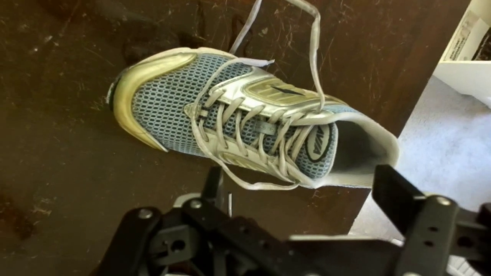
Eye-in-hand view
width across the tongue label: 1.8 cm
